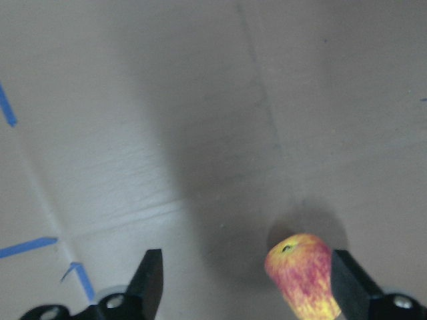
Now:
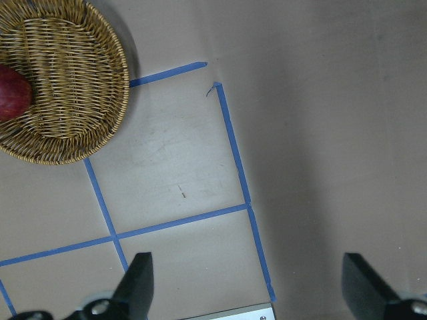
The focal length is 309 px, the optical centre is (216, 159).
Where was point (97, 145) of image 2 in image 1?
out of view
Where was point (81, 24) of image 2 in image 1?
out of view
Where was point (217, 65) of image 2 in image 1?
[73, 240]
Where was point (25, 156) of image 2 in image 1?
out of view
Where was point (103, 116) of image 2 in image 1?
out of view
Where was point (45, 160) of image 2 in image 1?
out of view
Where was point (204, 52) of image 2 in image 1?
[51, 224]
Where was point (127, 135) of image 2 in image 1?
out of view
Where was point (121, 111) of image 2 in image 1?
out of view
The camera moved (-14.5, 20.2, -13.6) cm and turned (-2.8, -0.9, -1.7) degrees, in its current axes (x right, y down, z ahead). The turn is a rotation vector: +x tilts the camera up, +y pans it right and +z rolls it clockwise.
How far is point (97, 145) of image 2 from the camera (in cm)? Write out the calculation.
Match in image 1: out of view, so can't triangulate
Depth by eye ≈ 45.1 cm
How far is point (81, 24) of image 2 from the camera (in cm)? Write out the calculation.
Match in image 1: out of view, so can't triangulate
Depth by eye ≈ 43.7 cm
